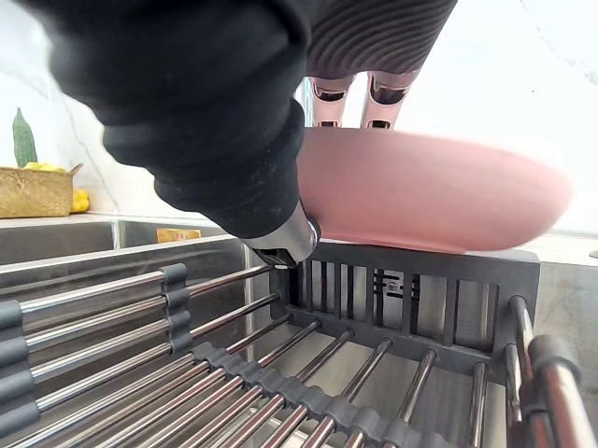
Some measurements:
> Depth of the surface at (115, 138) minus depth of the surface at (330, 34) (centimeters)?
-2.6
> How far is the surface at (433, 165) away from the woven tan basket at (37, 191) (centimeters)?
80.0
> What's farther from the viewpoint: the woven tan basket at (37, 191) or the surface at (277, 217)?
woven tan basket at (37, 191)
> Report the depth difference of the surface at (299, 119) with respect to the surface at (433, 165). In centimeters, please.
-4.7
